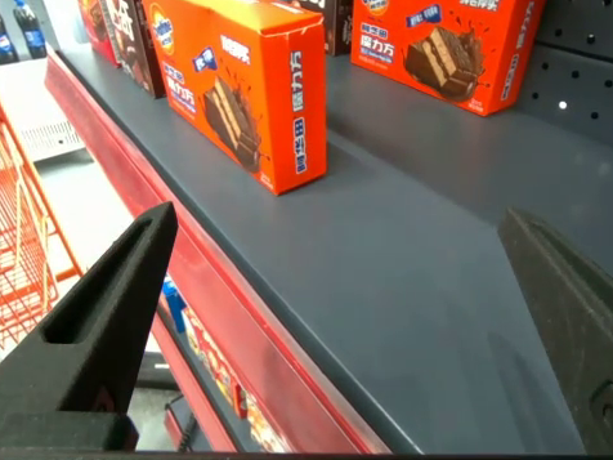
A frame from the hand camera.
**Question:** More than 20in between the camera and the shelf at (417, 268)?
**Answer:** Nope.

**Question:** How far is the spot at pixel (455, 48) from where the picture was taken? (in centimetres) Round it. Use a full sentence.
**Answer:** Relative to the camera, the spot at pixel (455, 48) sits at a depth of 37cm.

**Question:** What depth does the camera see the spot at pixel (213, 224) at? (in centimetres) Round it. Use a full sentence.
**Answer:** The spot at pixel (213, 224) has a depth from the camera of 26cm.

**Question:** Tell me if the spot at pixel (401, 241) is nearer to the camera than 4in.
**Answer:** Nope.

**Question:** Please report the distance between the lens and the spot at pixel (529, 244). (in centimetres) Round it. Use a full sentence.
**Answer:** The distance from the camera to the spot at pixel (529, 244) is 11cm.

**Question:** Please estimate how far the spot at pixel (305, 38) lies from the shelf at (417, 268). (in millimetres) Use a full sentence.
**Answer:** The direct distance between the spot at pixel (305, 38) and the shelf at (417, 268) works out to 143mm.

